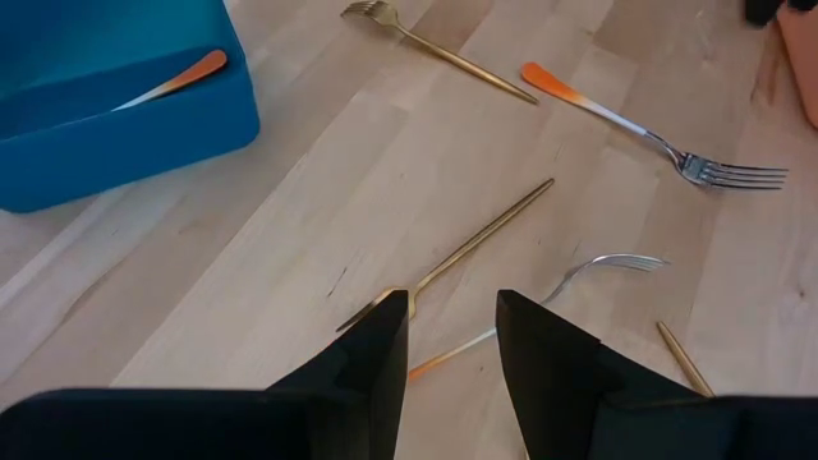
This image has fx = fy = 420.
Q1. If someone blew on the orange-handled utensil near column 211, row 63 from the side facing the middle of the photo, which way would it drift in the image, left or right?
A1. left

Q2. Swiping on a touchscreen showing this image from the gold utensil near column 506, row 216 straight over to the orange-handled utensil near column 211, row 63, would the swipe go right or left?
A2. left

